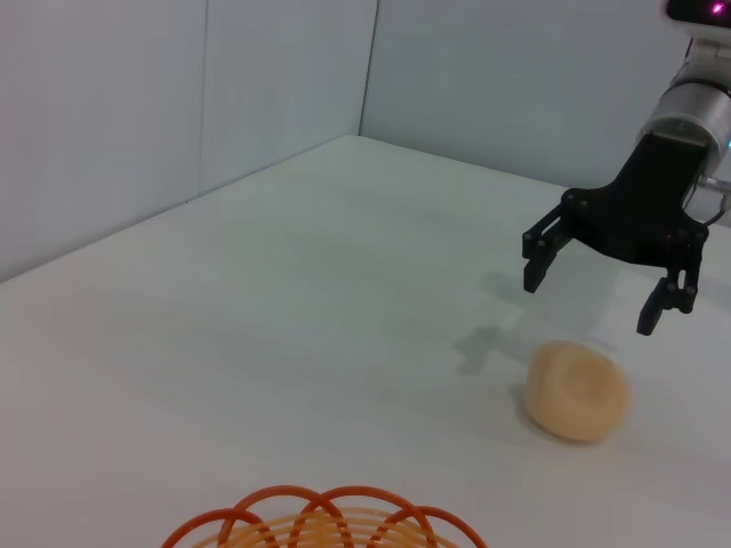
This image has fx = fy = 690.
Give me the range from the camera to the point at 402,281.
Answer:
58 cm.
Please determine whether the point at 241,467 is closer to the camera than the point at 395,18. (yes/no)
Answer:
Yes.
Give me the depth of the point at 74,444.
Answer:
35 cm.
Tell which is farther away: the point at 417,198 or the point at 722,404.
Answer:
The point at 417,198.
Determine the distance from the point at 241,467 to the point at 402,281.
Answer:
26 cm.
